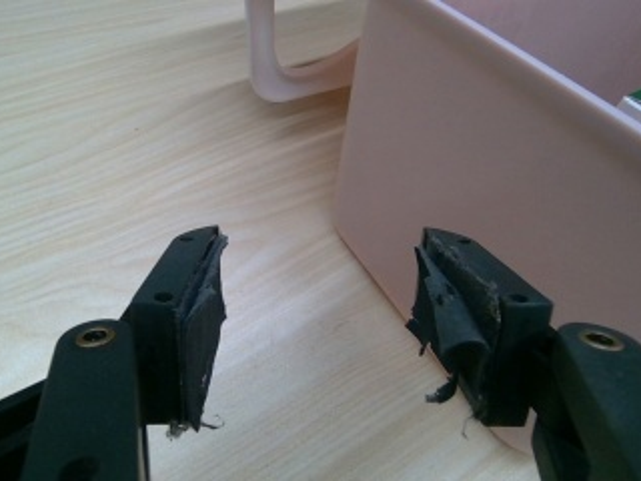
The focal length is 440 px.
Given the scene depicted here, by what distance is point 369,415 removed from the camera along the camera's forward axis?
17.4 centimetres

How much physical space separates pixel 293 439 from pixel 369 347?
0.167 ft

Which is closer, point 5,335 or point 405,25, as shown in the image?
point 405,25

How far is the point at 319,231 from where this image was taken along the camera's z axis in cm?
23.0

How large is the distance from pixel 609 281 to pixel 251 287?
139mm

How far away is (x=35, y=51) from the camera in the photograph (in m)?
0.305

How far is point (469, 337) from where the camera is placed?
0.079 m

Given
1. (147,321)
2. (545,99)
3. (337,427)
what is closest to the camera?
(147,321)

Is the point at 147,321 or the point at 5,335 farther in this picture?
the point at 5,335

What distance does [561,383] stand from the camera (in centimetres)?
6.8

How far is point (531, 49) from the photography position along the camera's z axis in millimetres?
237

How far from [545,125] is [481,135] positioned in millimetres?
20

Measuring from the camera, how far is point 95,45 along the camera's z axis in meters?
0.318

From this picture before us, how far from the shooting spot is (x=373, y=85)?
15.8 cm

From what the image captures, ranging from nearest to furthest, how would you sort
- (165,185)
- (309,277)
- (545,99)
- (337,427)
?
(545,99), (337,427), (309,277), (165,185)

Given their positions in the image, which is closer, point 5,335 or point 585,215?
point 585,215

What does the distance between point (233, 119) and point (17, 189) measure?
0.437 ft

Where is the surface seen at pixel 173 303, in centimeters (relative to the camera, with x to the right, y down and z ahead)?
(-2.5, 1.1, 7.1)

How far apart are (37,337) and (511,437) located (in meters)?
0.195

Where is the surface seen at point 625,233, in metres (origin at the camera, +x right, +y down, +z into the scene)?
(0.067, -0.002, 0.102)

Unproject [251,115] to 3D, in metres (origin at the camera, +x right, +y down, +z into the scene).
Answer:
(-0.046, -0.083, 0.284)

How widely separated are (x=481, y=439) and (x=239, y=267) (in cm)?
12.6

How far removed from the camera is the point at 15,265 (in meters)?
0.194
